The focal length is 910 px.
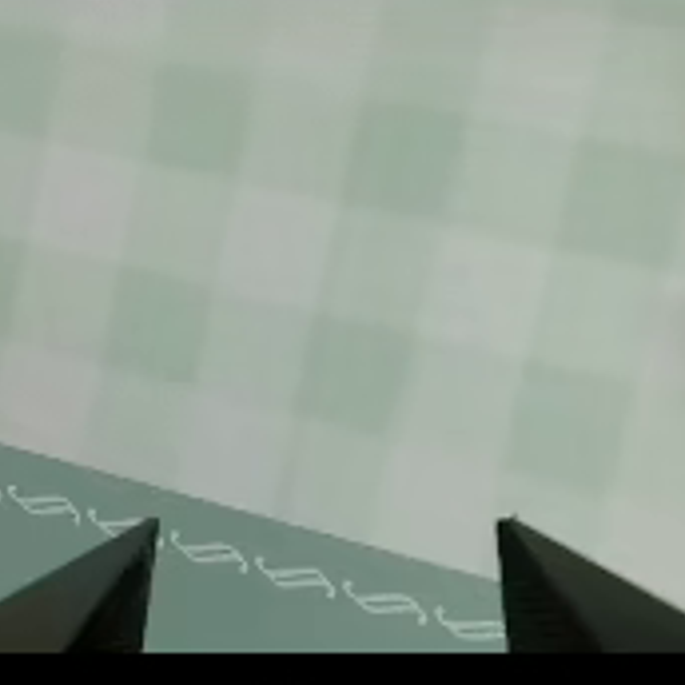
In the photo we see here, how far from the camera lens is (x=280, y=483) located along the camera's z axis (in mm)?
349

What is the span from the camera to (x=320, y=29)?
340mm

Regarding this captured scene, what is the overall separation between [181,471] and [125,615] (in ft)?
0.61

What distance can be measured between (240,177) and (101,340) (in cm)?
8.5

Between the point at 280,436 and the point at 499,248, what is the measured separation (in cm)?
10.8

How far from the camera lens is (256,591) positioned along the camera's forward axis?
34.9cm

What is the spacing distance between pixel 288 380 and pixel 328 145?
0.09 m

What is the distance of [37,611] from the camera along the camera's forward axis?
0.14m

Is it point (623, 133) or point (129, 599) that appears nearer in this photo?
point (129, 599)

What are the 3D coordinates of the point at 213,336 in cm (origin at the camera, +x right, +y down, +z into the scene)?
(-5.0, -0.2, 35.2)

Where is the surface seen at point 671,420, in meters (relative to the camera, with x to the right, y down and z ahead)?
(0.116, 0.027, 0.324)

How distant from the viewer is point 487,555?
336 millimetres

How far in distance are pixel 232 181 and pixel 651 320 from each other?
161 millimetres

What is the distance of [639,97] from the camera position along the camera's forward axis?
12.68 inches

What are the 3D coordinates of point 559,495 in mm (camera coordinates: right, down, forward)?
(79, 56, 332)

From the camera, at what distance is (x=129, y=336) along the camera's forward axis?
358 mm

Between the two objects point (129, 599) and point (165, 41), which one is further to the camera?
point (165, 41)

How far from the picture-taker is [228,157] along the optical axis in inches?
13.70

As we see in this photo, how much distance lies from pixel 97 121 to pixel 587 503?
0.23 m

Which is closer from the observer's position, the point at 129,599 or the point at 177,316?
the point at 129,599

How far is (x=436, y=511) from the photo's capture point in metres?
0.34
